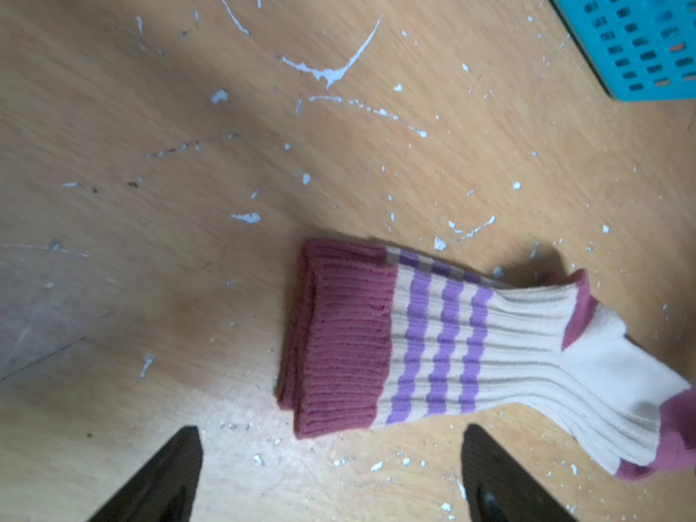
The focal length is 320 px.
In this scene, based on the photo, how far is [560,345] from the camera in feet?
0.749

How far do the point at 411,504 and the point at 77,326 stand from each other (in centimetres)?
19.1

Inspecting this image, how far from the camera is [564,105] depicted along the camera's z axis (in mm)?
227

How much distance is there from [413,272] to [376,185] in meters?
0.045

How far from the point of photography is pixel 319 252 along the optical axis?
14.4 centimetres

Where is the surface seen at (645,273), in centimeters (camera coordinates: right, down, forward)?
(24.9, 1.0, 29.6)

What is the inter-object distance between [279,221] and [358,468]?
12.7cm

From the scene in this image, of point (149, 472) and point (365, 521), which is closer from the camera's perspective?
point (149, 472)

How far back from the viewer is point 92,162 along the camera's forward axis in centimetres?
10.5

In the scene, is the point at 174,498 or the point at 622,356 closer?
the point at 174,498

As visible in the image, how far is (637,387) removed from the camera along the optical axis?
0.261 m

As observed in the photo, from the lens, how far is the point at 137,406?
0.387 feet

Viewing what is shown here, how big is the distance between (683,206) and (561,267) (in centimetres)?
18.3

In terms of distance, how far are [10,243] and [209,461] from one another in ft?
0.353

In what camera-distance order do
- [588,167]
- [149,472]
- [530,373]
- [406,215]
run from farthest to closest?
1. [588,167]
2. [530,373]
3. [406,215]
4. [149,472]

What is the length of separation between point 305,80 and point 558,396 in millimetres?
248

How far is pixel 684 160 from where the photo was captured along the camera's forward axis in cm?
31.5

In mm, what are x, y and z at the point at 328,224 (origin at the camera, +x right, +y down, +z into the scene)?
(-10, -16, 151)

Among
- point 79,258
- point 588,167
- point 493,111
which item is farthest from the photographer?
point 588,167

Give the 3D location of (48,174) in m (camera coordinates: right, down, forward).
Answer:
(-0.102, -0.028, 0.099)

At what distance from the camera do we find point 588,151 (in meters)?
0.244

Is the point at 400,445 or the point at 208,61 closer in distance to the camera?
the point at 208,61

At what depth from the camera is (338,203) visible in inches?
6.01
